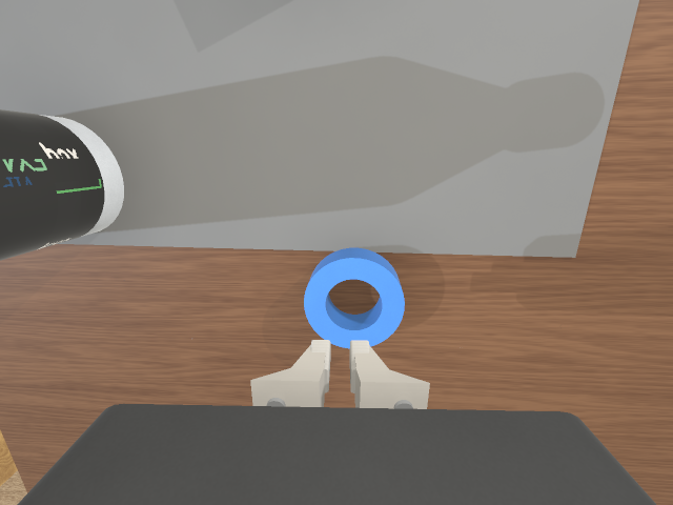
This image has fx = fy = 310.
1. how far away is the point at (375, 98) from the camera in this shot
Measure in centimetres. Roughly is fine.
16 centimetres, roughly.
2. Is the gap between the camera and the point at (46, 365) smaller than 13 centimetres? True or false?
false
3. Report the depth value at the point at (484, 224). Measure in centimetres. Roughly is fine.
Approximately 18 centimetres.
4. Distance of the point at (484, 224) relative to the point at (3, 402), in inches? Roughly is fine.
Somewhere around 15 inches.
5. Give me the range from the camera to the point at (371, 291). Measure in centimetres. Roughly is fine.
About 19 centimetres.
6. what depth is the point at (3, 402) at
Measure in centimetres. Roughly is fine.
About 25 centimetres from the camera.
